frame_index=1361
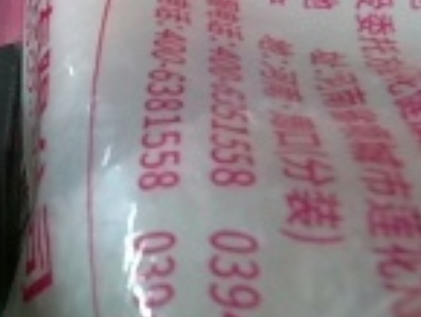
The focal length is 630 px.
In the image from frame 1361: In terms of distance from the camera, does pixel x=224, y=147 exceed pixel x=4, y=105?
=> No.
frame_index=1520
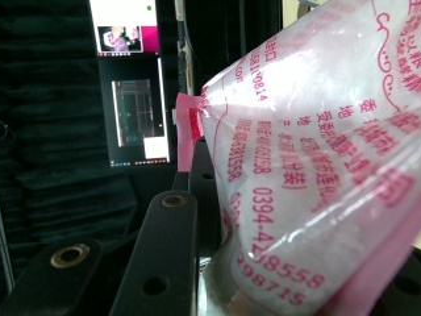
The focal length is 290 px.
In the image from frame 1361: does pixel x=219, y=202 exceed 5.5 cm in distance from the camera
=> Yes.
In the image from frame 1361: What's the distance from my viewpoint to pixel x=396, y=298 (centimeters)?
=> Around 7.1 cm.
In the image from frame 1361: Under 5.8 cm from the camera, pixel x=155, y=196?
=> No.
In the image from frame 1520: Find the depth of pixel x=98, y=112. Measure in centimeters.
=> About 231.6 cm from the camera.
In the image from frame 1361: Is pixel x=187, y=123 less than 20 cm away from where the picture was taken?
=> Yes.
